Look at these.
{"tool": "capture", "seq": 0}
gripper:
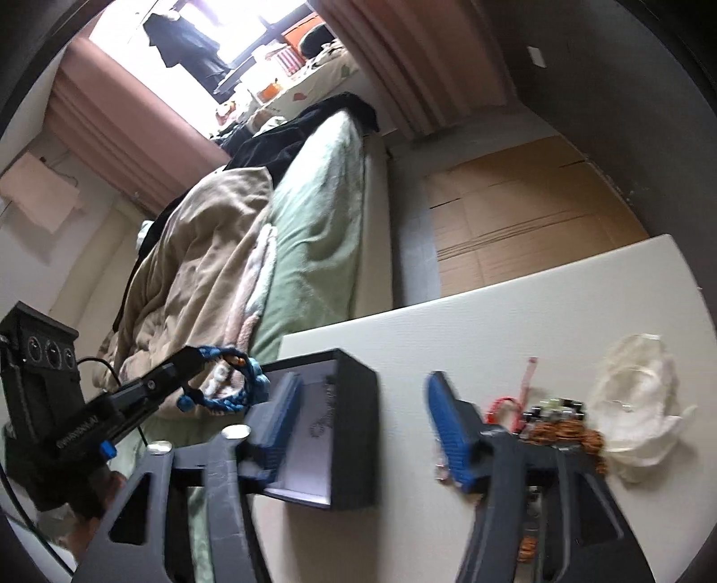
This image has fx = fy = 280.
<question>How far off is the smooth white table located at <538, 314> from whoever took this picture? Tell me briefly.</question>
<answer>179 mm, roughly.</answer>
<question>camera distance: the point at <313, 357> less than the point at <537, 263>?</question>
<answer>Yes.</answer>
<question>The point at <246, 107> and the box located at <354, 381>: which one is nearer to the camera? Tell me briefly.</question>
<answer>The box located at <354, 381>, I think.</answer>
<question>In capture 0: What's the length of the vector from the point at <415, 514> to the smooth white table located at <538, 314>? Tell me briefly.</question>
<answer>173 mm or so.</answer>
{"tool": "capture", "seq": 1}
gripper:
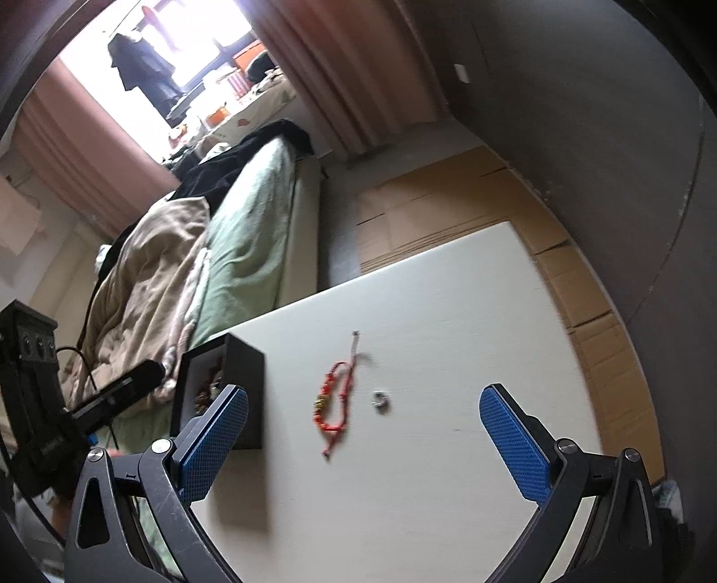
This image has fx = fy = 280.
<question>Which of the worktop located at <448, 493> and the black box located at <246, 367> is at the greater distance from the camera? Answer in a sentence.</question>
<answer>That's the black box.</answer>
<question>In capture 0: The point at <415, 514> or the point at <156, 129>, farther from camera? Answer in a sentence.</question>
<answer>The more distant is the point at <156, 129>.</answer>
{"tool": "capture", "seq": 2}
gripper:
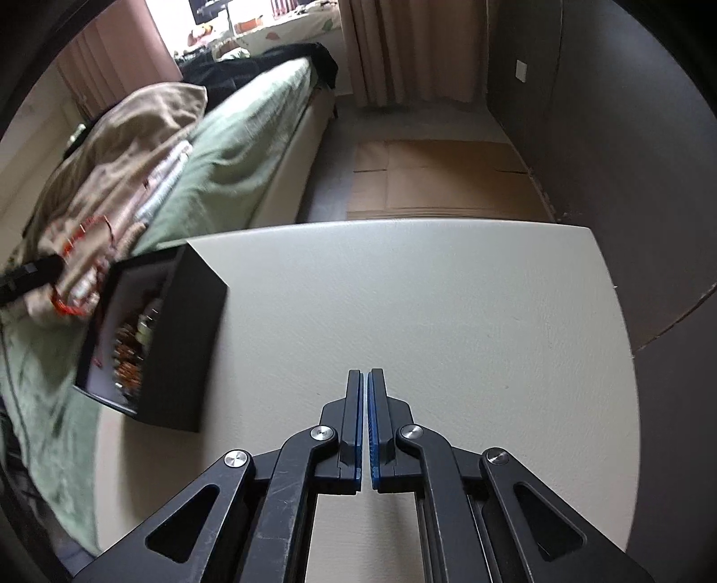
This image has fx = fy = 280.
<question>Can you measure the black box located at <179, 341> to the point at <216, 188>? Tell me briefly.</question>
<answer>Best guess: 342 mm.</answer>
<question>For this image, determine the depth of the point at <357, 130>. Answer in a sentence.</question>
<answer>It's 1116 mm away.</answer>
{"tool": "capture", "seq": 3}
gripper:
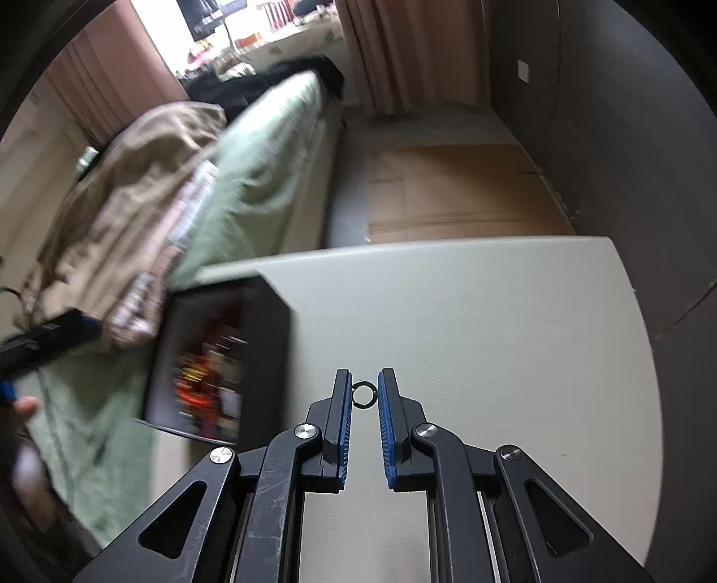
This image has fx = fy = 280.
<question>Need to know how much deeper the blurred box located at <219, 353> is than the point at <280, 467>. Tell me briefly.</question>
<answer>Just about 127 mm.</answer>
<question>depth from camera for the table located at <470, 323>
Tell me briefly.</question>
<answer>Maybe 190 mm.</answer>
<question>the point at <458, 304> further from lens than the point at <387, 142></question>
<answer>No.</answer>
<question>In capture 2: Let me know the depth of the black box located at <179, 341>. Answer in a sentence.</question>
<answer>The depth is 144 mm.</answer>
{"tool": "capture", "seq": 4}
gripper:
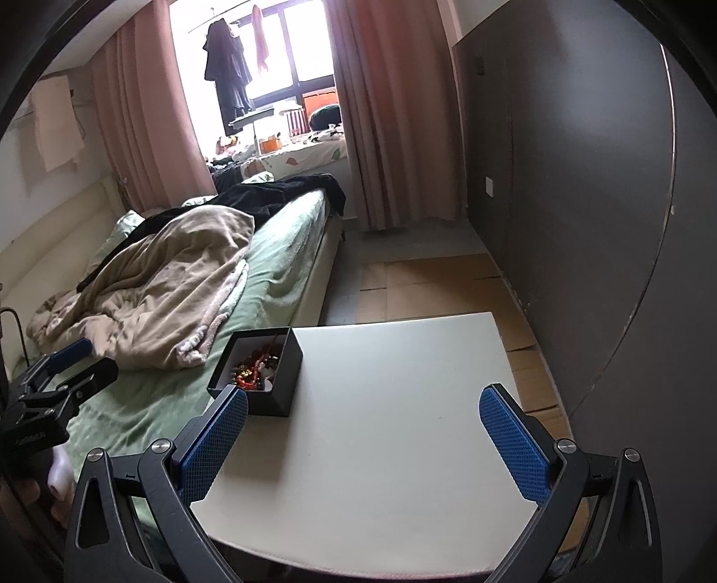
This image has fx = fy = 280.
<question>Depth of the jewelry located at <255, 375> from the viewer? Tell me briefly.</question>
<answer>About 356 mm.</answer>
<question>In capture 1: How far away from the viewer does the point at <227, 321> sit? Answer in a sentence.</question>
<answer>The depth is 462 mm.</answer>
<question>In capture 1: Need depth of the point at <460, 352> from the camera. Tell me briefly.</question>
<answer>Approximately 207 mm.</answer>
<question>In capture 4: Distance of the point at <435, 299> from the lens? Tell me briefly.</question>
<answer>Roughly 1150 mm from the viewpoint.</answer>
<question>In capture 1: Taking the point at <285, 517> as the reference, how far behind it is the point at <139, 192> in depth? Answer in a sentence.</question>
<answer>The point at <139, 192> is 1119 mm farther back.</answer>
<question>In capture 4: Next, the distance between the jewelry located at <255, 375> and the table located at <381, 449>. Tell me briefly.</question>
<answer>Close to 195 mm.</answer>
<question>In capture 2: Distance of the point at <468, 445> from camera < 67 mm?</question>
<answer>No.</answer>
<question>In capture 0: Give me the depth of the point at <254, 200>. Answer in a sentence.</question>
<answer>That's 551 mm.</answer>
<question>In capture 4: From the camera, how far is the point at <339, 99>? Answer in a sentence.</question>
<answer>It's 1164 mm away.</answer>
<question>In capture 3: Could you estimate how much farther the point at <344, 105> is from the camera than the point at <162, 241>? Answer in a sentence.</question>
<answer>The point at <344, 105> is 914 mm farther back.</answer>
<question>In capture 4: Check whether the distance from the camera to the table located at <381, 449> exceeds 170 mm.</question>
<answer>Yes.</answer>
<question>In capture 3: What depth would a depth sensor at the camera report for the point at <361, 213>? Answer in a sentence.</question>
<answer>The camera is 909 mm from the point at <361, 213>.</answer>
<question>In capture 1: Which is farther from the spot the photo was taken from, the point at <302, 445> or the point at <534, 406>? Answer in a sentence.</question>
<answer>That would be the point at <302, 445>.</answer>
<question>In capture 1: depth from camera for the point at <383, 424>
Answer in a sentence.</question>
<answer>The depth is 208 mm.</answer>
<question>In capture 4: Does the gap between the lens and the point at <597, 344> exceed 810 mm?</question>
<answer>No.</answer>
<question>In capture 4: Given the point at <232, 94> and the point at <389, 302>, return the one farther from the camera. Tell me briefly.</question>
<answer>Probably the point at <232, 94>.</answer>
